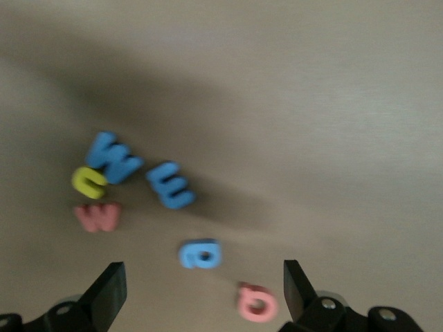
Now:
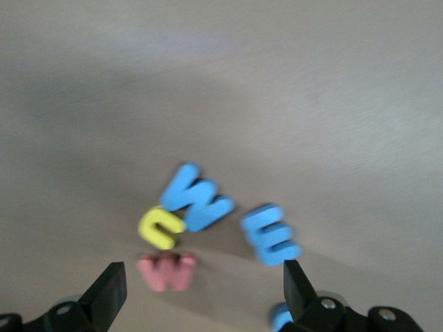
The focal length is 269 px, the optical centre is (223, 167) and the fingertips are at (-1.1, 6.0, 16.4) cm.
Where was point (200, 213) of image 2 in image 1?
[117, 169]
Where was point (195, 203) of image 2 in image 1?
[112, 161]
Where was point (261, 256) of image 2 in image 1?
[164, 201]
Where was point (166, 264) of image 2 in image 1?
[95, 210]
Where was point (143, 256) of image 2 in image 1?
[77, 204]
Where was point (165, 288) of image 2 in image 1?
[95, 229]
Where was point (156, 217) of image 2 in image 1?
[84, 173]
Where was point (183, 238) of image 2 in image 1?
[108, 190]
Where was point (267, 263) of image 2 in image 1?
[169, 206]
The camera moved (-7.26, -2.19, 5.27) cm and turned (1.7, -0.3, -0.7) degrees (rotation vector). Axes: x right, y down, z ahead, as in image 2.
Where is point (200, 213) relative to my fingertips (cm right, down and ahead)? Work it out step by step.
In image 1: (117, 169)
Lens distortion: small
Without the rotation = (117, 169) rotated by (-1.7, 0.3, 0.7) degrees = (118, 176)
Disparity in x = 118 - 200 = -82 px
Pixels from centre = 118 - 223 = -105 px
Depth = (focal length * move right - pixels from centre * move ahead) / disparity = (269 * (-7.26) - (-105) * 5.27) / (-82) = (-1952.94 - (-553.35)) / (-82) = -1399.59 / (-82) = 17.1 cm
Right of the camera = (x - centre x) * depth / focal length = (200 - 223) * 17.1 / 269 = -1.5 cm
Down from the camera = (y - centre y) * depth / focal length = (213 - 167) * 17.1 / 269 = 2.9 cm
From the fingertips = (right, down, depth) - fingertips = (-1.5, 2.9, 17.1) - (-1.1, 6.0, 16.4) = (-0.4, -3.1, 0.7) cm
If I closed now, would that point be between the fingertips? no
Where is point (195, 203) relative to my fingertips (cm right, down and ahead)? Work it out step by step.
In image 1: (112, 161)
Lens distortion: small
Without the rotation = (112, 161) rotated by (-1.7, 0.3, 0.7) degrees = (114, 168)
Disparity in x = 114 - 195 = -81 px
Pixels from centre = 114 - 223 = -109 px
Depth = (focal length * move right - pixels from centre * move ahead) / disparity = (269 * (-7.26) - (-109) * 5.27) / (-81) = (-1952.94 - (-574.43)) / (-81) = -1378.51 / (-81) = 17.0 cm
Right of the camera = (x - centre x) * depth / focal length = (195 - 223) * 17.0 / 269 = -1.8 cm
Down from the camera = (y - centre y) * depth / focal length = (203 - 167) * 17.0 / 269 = 2.3 cm
From the fingertips = (right, down, depth) - fingertips = (-1.8, 2.3, 17.0) - (-1.1, 6.0, 16.4) = (-0.7, -3.7, 0.6) cm
If I closed now, would that point be between the fingertips? no
